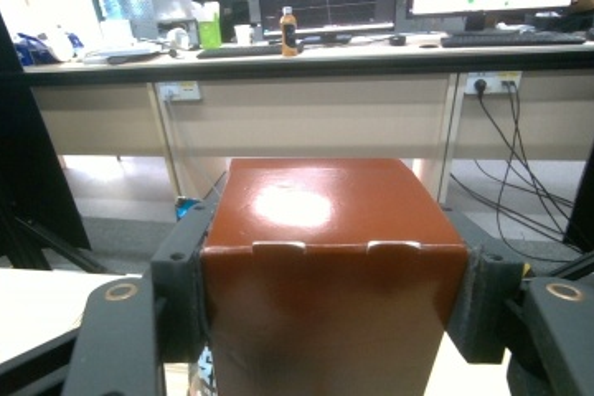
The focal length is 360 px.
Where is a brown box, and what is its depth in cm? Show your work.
Pixel: (335, 253)
Edge pixels: (203, 278), (461, 278)
Span in the image = 461 - 203 = 258 px
Physical span ≈ 5.3 cm
Distance = focal length · physical span / span in the image = 360 · 5.3 / 258 = 7.4 cm
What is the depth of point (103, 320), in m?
0.059
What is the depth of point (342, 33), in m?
1.605
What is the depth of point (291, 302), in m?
0.075
